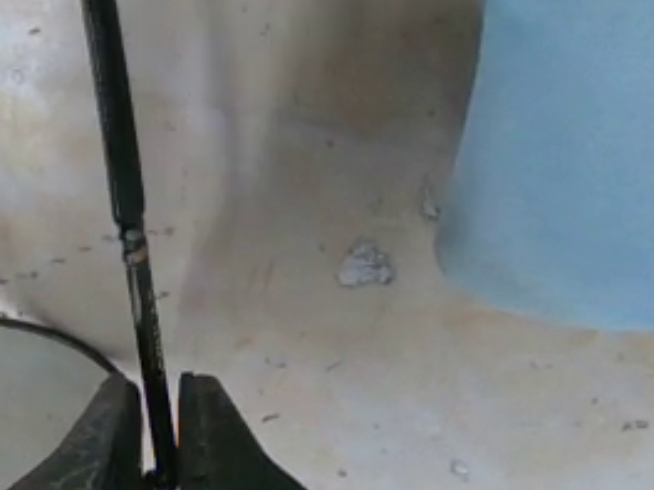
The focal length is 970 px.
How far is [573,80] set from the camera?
0.121 m

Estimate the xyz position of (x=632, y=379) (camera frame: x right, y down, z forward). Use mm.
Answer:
(46, 21, 155)

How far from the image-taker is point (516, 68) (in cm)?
11.5

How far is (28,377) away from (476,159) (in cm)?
10.3

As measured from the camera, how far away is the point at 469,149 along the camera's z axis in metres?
0.116

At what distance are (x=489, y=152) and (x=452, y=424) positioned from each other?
0.061m

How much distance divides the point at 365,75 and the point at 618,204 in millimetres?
41

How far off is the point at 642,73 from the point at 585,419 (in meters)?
0.060

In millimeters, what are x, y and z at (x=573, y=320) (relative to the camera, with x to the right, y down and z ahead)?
(33, 10, 137)

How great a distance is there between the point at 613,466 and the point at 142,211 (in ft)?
0.283

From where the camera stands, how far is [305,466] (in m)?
0.173

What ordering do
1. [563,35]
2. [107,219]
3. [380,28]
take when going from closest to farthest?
[563,35], [380,28], [107,219]

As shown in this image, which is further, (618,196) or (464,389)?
(464,389)

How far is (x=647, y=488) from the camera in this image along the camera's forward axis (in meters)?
0.161

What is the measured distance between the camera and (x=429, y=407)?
16.4 cm

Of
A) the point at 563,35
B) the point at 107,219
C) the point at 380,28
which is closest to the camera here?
the point at 563,35

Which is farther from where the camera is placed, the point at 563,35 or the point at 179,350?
the point at 179,350

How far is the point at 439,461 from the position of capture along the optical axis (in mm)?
167

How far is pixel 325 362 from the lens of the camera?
0.541 ft

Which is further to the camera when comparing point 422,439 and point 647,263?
point 422,439

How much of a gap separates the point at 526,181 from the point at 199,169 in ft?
0.183

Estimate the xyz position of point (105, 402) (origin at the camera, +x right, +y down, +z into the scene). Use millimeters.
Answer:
(-29, 21, 125)

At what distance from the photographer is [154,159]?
0.158 metres
